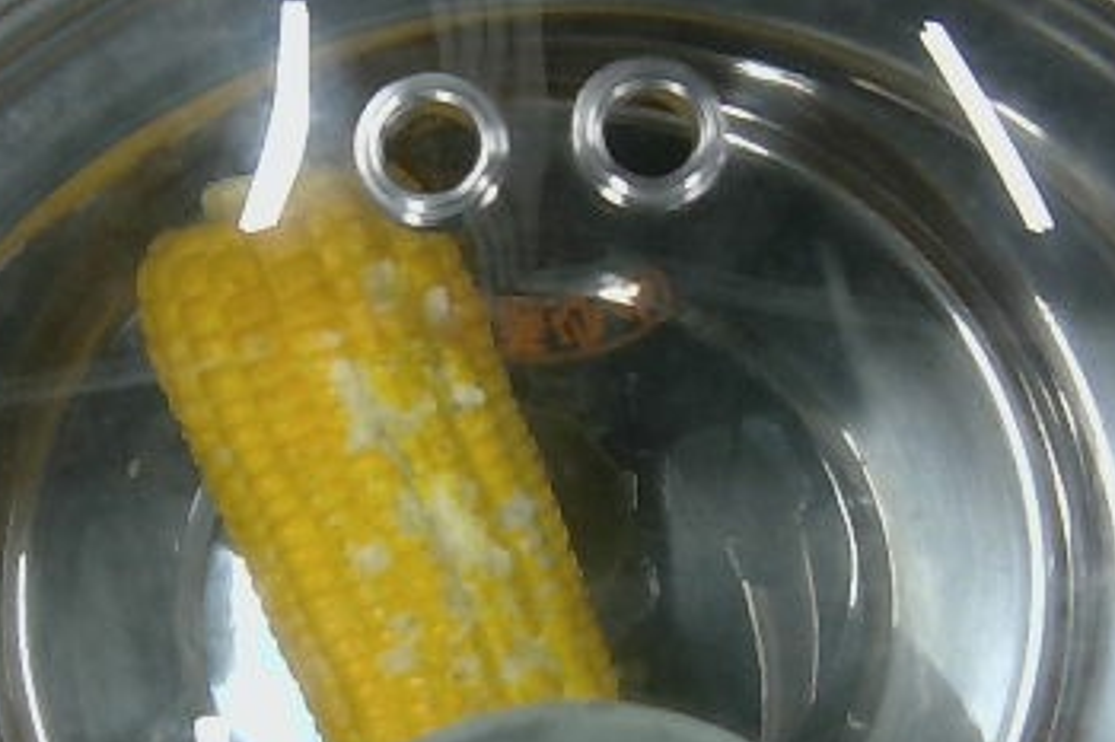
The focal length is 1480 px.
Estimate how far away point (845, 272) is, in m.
0.248
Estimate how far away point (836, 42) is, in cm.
18.5
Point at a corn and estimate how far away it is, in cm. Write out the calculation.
Position in the image: (329, 374)
Endpoints: (220, 511), (516, 404)
Size in pixels = √((516 - 220)² + (511 - 404)²) = 315 px
Physical size ≈ 4.9 cm
Depth = focal length × physical size / size in pixels = 1480 × 4.9 / 315 = 23.0 cm
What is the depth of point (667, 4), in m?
0.187
